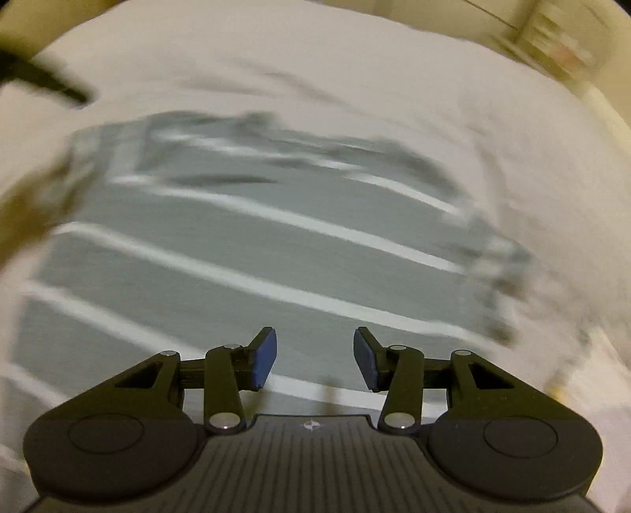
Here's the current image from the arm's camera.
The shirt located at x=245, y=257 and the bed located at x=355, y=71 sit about 15.6 inches from each other.
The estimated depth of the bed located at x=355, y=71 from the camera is 16.6 inches.
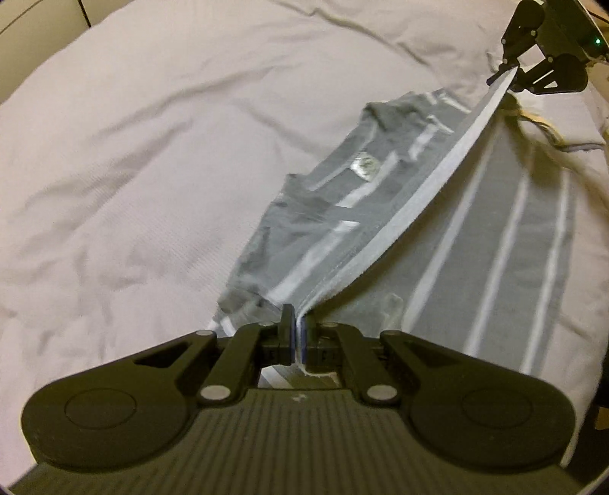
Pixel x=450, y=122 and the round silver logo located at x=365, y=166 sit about 6.8 inches from each other.
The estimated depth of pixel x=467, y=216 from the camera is 10.9 inches.
